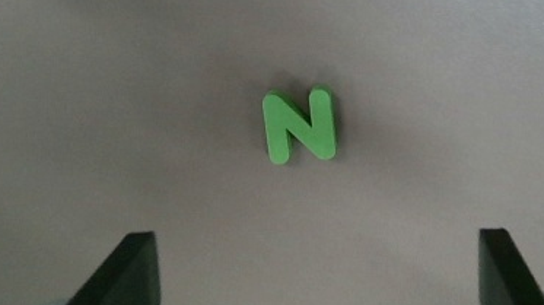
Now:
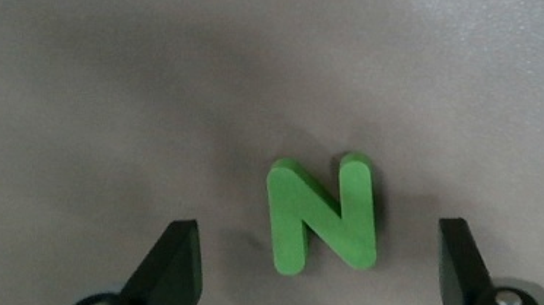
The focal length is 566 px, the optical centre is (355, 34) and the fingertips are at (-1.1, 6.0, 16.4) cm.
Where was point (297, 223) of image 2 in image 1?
[283, 131]
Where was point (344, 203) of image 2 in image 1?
[313, 117]
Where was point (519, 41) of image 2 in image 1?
[428, 7]
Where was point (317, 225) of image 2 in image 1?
[296, 132]
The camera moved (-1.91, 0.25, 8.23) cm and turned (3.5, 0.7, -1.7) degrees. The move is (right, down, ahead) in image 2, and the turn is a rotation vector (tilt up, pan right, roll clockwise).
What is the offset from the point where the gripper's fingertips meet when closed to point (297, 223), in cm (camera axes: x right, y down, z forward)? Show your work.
Same point in image 1: (283, 131)
Lens distortion: small
With the camera's turn undone = (283, 131) rotated by (-3.5, -0.7, 1.7) degrees = (272, 165)
Shift in y = 165 - 223 = -58 px
Pixels from centre = 165 - 34 = 131 px
Depth = (focal length × move down - pixels from centre × move ahead) / shift = (566 × 0.25 - 131 × 8.23) / (-58) = (141.5 - 1078.13) / (-58) = -936.63 / (-58) = 16.1 cm
Right of the camera = (x - centre x) × depth / focal length = (297 - 355) × 16.1 / 566 = -1.6 cm
Down from the camera = (y - centre y) × depth / focal length = (223 - 34) × 16.1 / 566 = 5.4 cm
Offset = (right, down, depth) - fingertips = (-1.6, 5.4, 16.1) - (-1.1, 6.0, 16.4) = (-0.5, -0.6, -0.3) cm
If I closed now, would that point be between the fingertips? yes
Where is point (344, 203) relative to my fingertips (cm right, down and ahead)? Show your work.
Same point in image 1: (313, 117)
Lens distortion: small
With the camera's turn undone = (313, 117) rotated by (-3.5, -0.7, 1.7) degrees = (303, 151)
Shift in y = 151 - 203 = -52 px
Pixels from centre = 151 - 34 = 117 px
Depth = (focal length × move down - pixels from centre × move ahead) / shift = (566 × 0.25 - 117 × 8.23) / (-52) = (141.5 - 962.91) / (-52) = -821.41 / (-52) = 15.8 cm
Right of the camera = (x - centre x) × depth / focal length = (344 - 355) × 15.8 / 566 = -0.3 cm
Down from the camera = (y - centre y) × depth / focal length = (203 - 34) × 15.8 / 566 = 4.7 cm
Offset = (right, down, depth) - fingertips = (-0.3, 4.7, 15.8) - (-1.1, 6.0, 16.4) = (0.8, -1.3, -0.6) cm
If I closed now, would that point be between the fingertips? maybe
